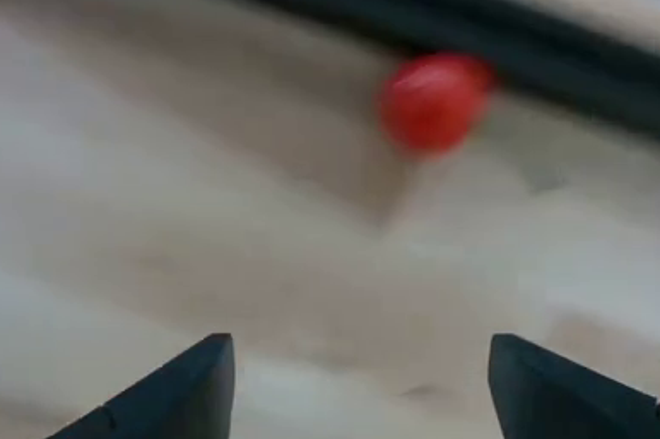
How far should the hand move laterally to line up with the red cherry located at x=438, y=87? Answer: 2.0 cm to the right
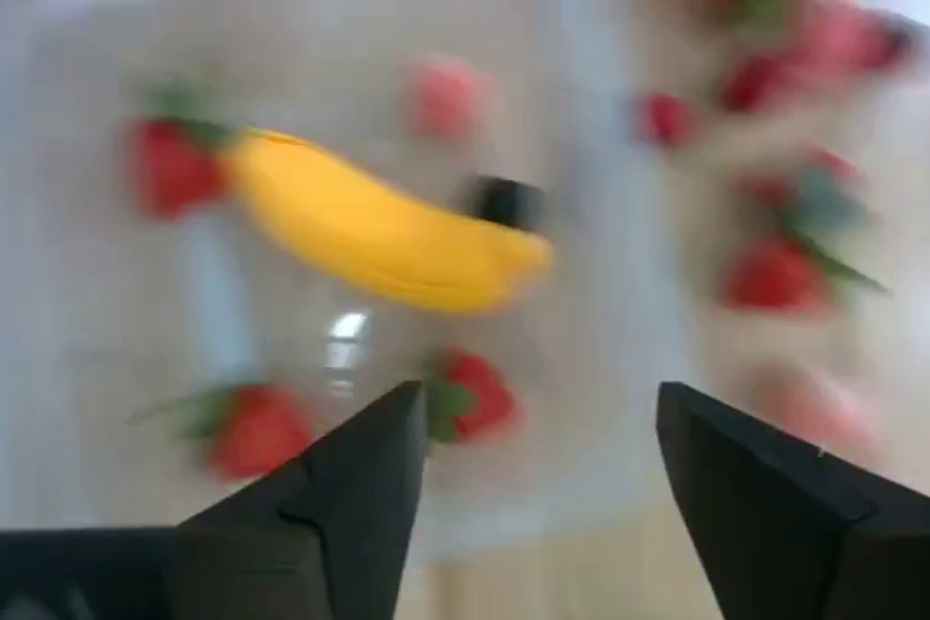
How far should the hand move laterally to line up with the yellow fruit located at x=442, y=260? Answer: 2.9 cm to the left
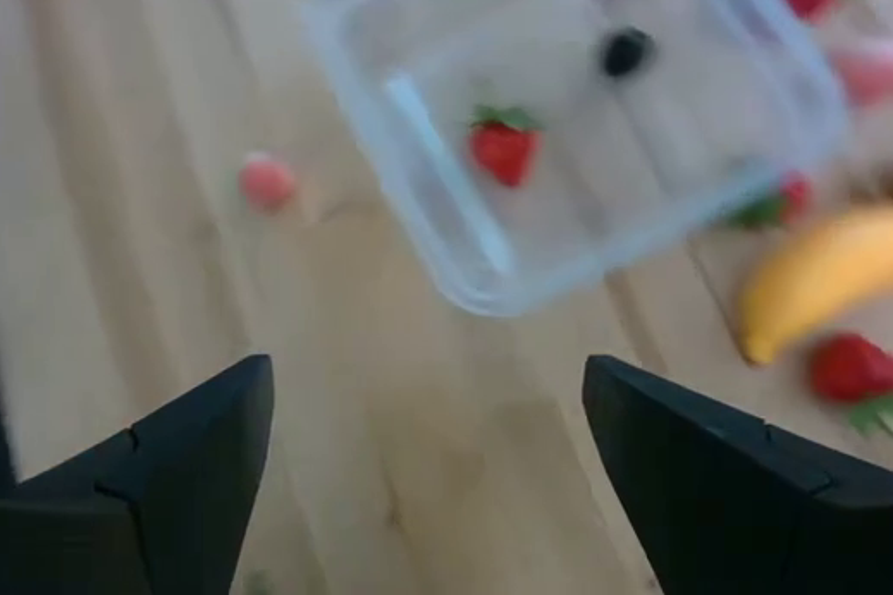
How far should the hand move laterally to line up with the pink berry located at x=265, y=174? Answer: 7.4 cm to the left
